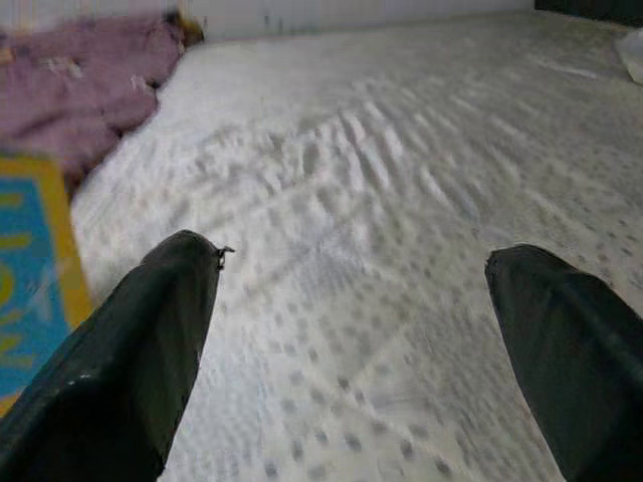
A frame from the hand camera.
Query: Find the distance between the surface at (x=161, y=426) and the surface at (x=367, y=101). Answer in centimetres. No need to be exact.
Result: Close to 67 cm.
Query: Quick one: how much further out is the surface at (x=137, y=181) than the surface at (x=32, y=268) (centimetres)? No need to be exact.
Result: 24 cm farther.
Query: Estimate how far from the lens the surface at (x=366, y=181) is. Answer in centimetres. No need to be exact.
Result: Roughly 45 cm from the viewpoint.
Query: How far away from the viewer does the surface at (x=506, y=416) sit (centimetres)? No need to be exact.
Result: Around 22 cm.
